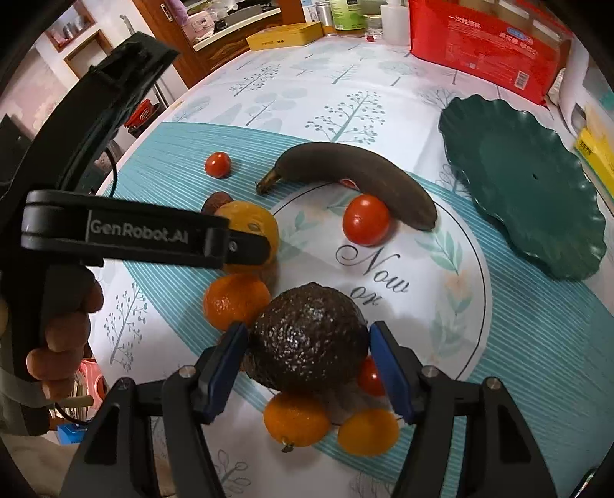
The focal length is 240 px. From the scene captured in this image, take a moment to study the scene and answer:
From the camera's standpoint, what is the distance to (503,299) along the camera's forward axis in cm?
13.1

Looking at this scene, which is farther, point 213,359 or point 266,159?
point 266,159

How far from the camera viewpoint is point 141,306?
0.643 ft

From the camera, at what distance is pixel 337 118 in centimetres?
22.9

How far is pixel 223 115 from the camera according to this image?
0.947ft

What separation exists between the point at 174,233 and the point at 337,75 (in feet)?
1.18

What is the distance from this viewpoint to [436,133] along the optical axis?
0.20 metres

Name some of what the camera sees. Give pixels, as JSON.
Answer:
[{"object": "green leaf-shaped plate", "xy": [529, 184]}, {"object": "red carton", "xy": [483, 42]}]

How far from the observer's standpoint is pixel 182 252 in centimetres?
7.5

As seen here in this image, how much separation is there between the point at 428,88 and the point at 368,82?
8.8cm

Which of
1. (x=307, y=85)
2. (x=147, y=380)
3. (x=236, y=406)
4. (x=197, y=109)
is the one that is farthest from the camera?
(x=197, y=109)

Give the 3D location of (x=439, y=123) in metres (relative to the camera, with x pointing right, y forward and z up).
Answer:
(0.127, 0.170, 0.135)

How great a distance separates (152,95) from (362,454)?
1683 mm

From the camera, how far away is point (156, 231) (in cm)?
6.6

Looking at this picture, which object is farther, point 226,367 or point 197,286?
point 197,286

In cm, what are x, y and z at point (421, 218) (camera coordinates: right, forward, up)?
(8.0, 15.0, 3.2)

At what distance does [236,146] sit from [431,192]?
21.9 centimetres

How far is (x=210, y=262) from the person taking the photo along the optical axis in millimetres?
82
